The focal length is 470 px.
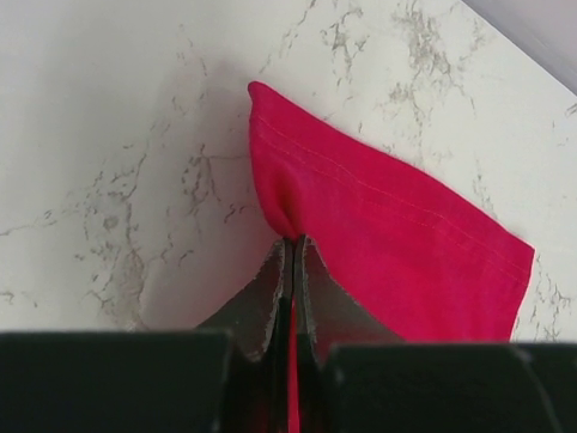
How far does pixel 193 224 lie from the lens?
6.50 inches

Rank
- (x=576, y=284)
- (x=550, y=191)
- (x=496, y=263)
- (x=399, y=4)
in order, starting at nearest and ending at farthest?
(x=399, y=4)
(x=496, y=263)
(x=550, y=191)
(x=576, y=284)

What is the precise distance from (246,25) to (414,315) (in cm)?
14.4

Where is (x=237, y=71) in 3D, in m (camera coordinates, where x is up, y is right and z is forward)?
(0.051, -0.018, 0.164)

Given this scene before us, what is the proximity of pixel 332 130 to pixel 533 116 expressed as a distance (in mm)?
137

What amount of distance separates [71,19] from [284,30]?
7.2 cm

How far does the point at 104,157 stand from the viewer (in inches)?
5.79

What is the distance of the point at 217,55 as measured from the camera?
0.522ft

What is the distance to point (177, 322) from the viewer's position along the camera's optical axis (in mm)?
168

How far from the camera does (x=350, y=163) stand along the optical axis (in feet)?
0.617

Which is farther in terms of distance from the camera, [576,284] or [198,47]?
[576,284]

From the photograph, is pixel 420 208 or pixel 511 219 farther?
pixel 511 219

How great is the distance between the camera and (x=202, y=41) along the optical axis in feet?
0.512

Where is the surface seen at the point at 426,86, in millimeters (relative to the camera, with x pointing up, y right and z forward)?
(59, 63, 209)

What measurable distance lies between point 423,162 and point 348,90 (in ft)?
0.174

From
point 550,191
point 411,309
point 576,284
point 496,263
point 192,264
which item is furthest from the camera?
point 576,284

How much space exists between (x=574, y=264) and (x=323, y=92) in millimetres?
217

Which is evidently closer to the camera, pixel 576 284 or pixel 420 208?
pixel 420 208

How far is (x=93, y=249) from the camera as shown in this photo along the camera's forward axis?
0.493ft

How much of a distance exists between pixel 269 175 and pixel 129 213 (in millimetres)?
48

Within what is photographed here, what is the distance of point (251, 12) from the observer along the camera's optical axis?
16.3cm

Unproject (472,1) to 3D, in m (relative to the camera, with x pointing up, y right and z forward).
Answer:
(0.103, 0.088, 0.217)

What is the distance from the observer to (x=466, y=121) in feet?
0.740
